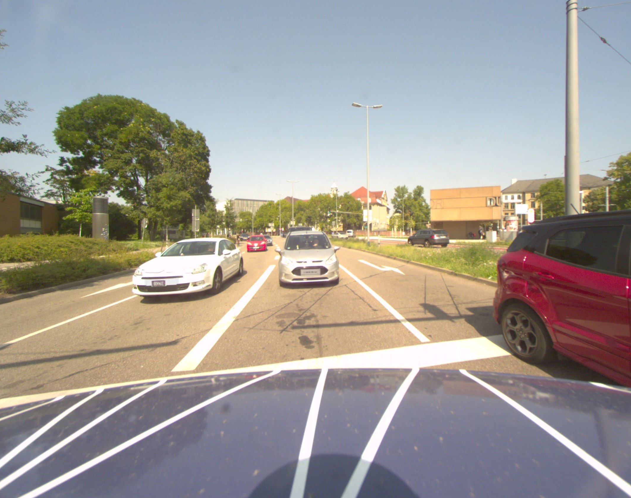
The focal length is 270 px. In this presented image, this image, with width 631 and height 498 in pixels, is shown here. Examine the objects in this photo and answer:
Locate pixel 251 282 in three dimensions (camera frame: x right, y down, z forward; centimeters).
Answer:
(-213, 112, 930)

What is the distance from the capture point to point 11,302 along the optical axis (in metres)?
7.27

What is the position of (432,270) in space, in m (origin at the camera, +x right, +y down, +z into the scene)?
(4.24, 0.75, 9.61)

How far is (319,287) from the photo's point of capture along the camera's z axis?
8001mm

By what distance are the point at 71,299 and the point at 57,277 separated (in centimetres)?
188

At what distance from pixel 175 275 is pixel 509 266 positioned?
6293 millimetres

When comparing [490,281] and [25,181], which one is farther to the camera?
[25,181]

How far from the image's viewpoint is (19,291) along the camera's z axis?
7920 mm

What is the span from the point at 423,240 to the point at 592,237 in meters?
22.0

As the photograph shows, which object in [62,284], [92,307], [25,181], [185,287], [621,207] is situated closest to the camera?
[185,287]

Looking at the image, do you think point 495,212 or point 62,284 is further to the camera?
point 495,212

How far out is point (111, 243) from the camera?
69.4ft

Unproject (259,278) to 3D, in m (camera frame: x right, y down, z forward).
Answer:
(-2.01, 1.07, 9.98)

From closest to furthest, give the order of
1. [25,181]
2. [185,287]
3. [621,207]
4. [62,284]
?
[185,287], [25,181], [62,284], [621,207]

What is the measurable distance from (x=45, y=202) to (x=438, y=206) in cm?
4808

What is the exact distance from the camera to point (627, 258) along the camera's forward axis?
2.27 m

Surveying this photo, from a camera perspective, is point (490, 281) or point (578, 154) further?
point (578, 154)

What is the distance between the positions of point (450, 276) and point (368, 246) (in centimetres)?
1431

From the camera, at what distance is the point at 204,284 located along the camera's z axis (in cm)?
649

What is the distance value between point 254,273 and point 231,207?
3152 centimetres

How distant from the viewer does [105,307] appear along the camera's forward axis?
6.78 metres

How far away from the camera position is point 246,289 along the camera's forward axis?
827cm

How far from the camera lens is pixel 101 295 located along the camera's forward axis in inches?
322
